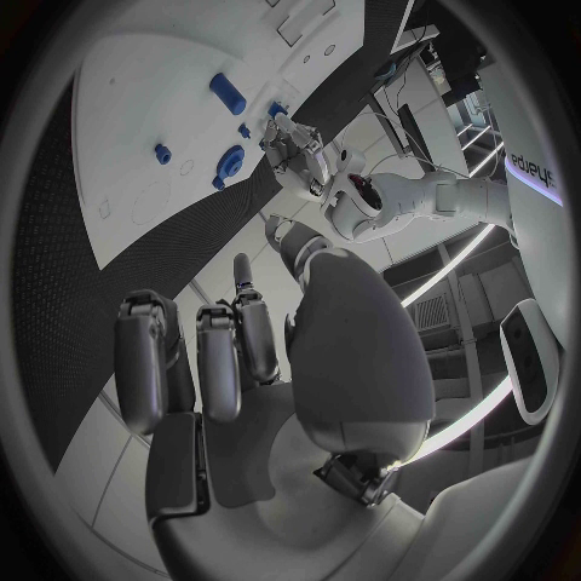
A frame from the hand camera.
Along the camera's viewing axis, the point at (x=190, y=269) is 65.7 centimetres out.
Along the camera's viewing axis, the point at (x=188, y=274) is 67.7 centimetres out.
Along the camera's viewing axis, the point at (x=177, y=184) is 19.2 centimetres out.
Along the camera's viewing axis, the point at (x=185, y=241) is 39.6 centimetres out.
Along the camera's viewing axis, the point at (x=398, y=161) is 103.1 centimetres out.
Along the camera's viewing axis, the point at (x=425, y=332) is 192.6 centimetres out.
